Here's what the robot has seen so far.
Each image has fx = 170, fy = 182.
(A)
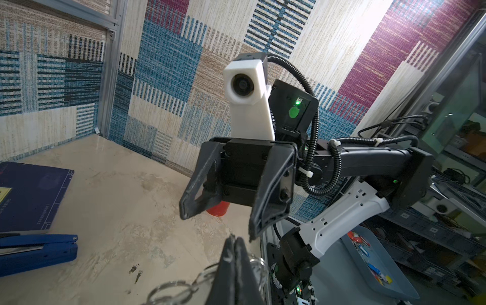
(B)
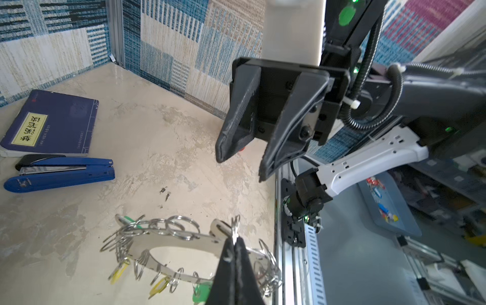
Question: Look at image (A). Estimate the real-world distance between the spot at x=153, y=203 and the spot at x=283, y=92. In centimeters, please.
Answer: 47.8 cm

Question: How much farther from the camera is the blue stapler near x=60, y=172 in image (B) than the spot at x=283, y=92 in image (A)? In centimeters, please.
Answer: 10.0 cm

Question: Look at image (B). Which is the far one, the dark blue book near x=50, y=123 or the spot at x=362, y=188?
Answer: the spot at x=362, y=188

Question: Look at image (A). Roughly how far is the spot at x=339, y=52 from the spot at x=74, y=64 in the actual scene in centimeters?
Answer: 83.3 cm

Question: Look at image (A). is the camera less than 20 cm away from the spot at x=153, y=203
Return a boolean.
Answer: false

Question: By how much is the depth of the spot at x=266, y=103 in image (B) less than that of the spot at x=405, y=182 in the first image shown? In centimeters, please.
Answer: 16.4 cm

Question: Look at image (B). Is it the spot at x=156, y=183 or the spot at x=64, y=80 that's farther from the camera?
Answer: the spot at x=64, y=80

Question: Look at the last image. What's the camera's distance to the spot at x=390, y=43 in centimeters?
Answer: 48.4 cm

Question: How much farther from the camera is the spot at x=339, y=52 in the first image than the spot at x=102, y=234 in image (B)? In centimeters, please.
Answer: 22.9 cm

